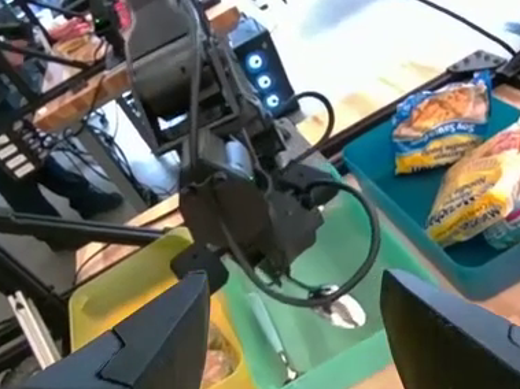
Distance from the claw tips to the yellow snack bag at (479, 185) is estimated at 0.366 meters.
The teal bin at (351, 352) is located 0.300 meters from the end effector's fingertips.
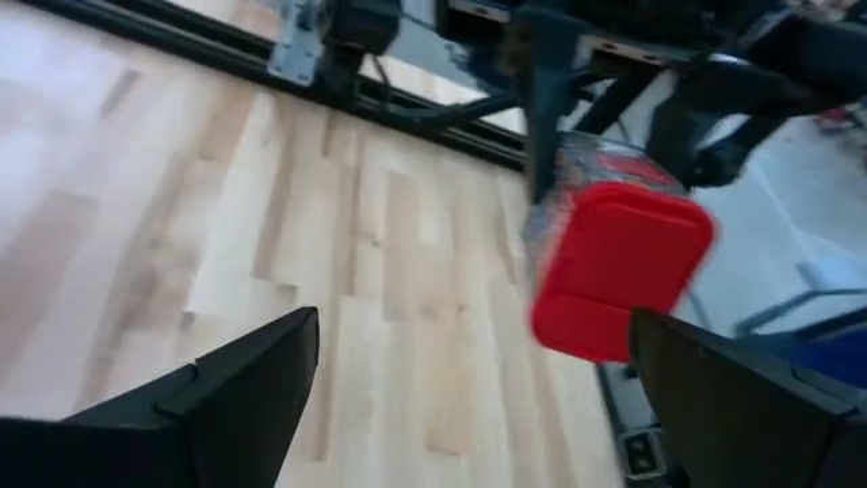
Distance from the claw tips to the red-lidded container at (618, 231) is estimated at 0.060 meters.
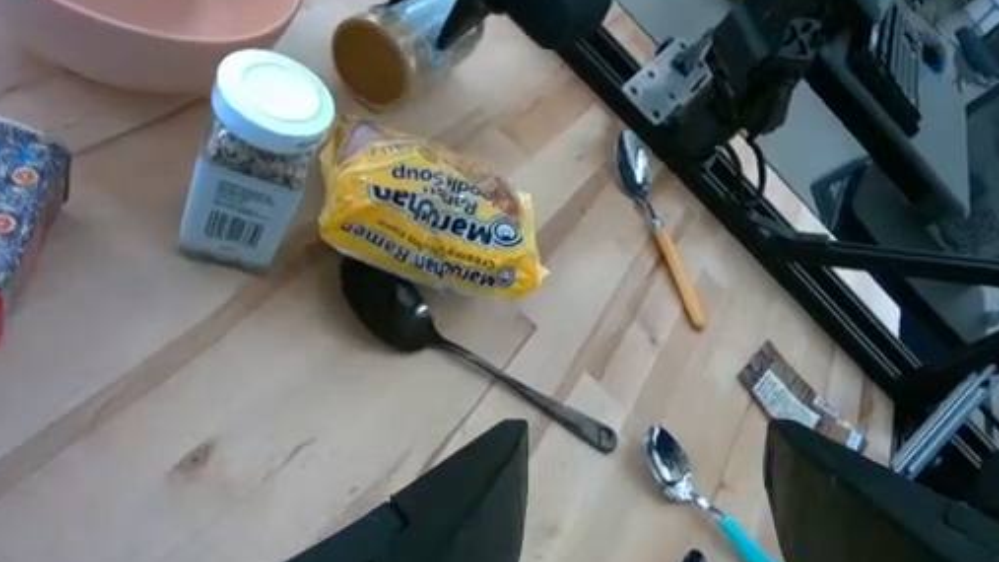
Distance from the claw tips to the yellow snack packet is estimated at 0.267 meters.
